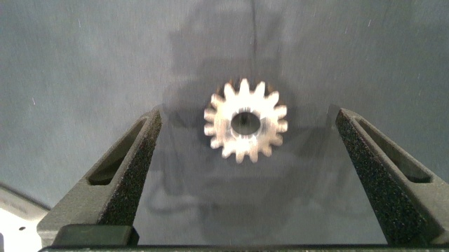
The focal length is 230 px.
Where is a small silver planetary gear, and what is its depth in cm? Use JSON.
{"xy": [245, 126], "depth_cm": 13.6}
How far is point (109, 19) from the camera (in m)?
0.120
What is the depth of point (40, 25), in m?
0.122
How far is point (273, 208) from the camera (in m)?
0.160
